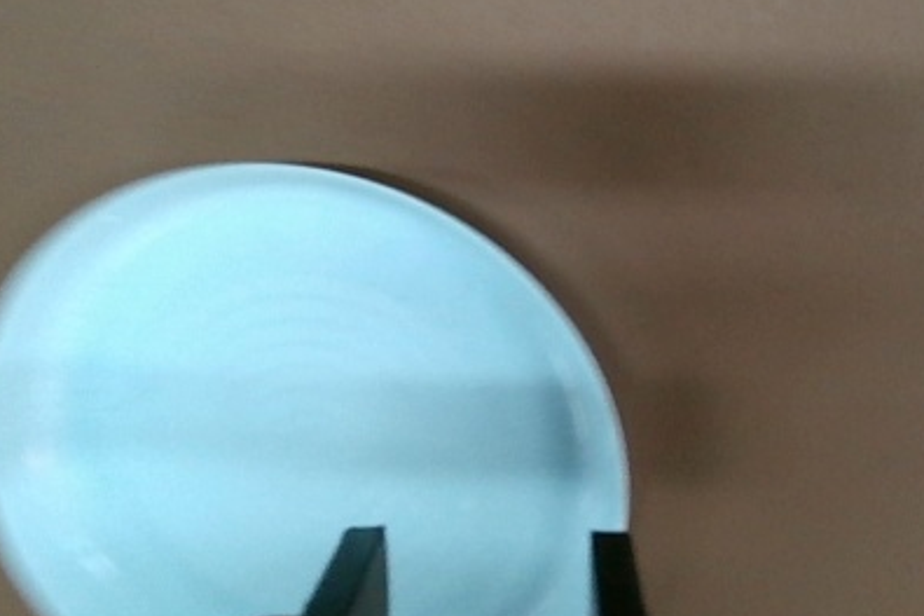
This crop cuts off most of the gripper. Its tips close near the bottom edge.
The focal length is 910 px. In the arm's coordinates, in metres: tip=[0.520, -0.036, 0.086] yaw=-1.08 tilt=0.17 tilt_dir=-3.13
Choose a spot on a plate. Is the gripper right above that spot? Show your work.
Plate: pixel (300, 446)
Spot straight below the gripper: (535, 381)
Error right in the image ~ -0.070 m
Error up in the image ~ -0.024 m
Image right, in the arm's axes = (cos(yaw), sin(yaw)) = (cos(-1.08), sin(-1.08)) = (0.471, -0.882)
Image up, in the arm's axes = (-sin(yaw), cos(yaw)) = (0.882, 0.471)
Move = error right * image right + error up * image up = -0.070 * (0.471, -0.882) + (-0.024) * (0.882, 0.471) = (-0.054, 0.050) m
Target = tip + move = (0.520, -0.036) + (-0.054, 0.050) = (0.466, 0.014) m
Distance to move = sqrt((-0.054)**2 + 0.050**2) = 0.074 m
Lined up (within 0.02 m)? 0.074 >= 0.02, so no
